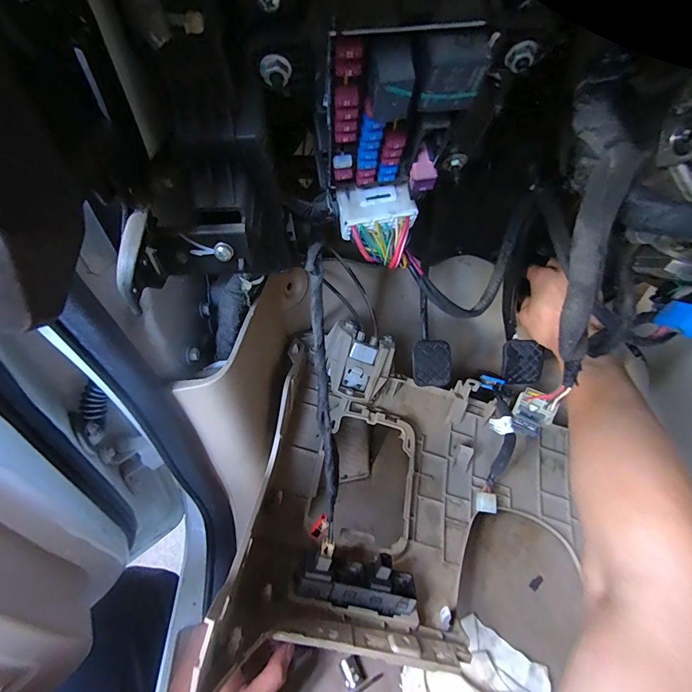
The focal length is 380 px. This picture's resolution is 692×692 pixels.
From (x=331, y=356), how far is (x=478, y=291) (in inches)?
11.65

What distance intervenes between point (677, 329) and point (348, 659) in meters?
0.462

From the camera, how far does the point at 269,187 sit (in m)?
0.222

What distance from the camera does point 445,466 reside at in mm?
491

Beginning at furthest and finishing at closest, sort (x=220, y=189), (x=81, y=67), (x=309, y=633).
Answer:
(x=309, y=633) > (x=220, y=189) > (x=81, y=67)

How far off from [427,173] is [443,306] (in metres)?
0.136

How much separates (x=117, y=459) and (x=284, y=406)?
209 mm

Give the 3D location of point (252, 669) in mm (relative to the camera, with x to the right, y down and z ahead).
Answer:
(-93, 323, 374)

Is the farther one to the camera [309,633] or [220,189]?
[309,633]

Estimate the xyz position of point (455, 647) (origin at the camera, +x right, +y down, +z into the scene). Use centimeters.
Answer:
(10.0, 27.6, 34.4)

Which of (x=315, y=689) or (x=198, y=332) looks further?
(x=315, y=689)

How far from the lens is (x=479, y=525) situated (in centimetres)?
52.8

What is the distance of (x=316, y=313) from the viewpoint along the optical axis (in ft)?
1.029

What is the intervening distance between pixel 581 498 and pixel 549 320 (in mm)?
221

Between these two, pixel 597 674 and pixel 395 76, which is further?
pixel 597 674

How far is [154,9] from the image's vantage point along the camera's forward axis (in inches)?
5.57

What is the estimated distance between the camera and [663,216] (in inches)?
5.73

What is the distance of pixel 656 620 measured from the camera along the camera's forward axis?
20.8 cm

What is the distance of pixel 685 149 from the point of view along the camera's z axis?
0.188 meters

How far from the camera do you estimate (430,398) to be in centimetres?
52.8

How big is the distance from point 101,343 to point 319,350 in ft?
0.510

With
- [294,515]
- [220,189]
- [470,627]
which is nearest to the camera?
[220,189]

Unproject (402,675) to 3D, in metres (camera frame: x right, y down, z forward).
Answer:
(0.063, 0.368, 0.419)
